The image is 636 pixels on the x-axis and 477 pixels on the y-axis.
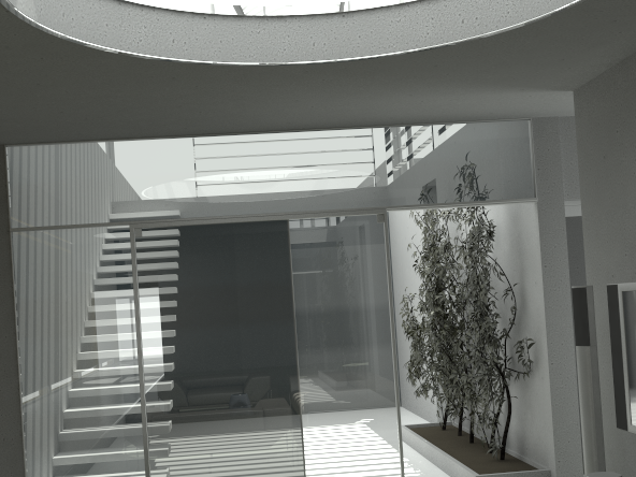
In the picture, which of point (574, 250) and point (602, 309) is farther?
point (574, 250)

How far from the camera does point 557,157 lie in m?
6.93

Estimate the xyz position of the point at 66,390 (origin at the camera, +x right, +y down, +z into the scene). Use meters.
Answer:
(-1.73, 1.04, 6.47)

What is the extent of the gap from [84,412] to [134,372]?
44cm

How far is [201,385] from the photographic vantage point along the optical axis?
652 cm

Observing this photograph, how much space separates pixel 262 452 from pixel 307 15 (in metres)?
3.09

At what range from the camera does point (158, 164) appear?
6.65 meters

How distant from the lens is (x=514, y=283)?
296 inches

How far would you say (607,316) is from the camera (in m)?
5.71

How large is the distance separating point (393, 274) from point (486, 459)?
535 centimetres

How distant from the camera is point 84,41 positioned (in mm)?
4270

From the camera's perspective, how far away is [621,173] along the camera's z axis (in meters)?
5.43

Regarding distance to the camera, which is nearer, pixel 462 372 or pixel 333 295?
pixel 333 295

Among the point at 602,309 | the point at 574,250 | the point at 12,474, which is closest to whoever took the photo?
the point at 602,309

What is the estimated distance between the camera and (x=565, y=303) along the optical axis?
6852mm

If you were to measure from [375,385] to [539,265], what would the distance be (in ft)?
4.85

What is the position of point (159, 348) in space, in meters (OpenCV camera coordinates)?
(-1.09, 0.76, 6.51)

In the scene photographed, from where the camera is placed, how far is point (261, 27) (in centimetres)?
488

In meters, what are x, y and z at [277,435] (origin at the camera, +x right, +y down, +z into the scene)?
(-0.28, 1.37, 6.55)

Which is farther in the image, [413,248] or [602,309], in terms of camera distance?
[413,248]

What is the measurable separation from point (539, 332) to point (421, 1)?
306 centimetres

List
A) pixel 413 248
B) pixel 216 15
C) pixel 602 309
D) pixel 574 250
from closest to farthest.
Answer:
pixel 216 15
pixel 602 309
pixel 574 250
pixel 413 248

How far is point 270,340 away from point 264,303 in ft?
0.84
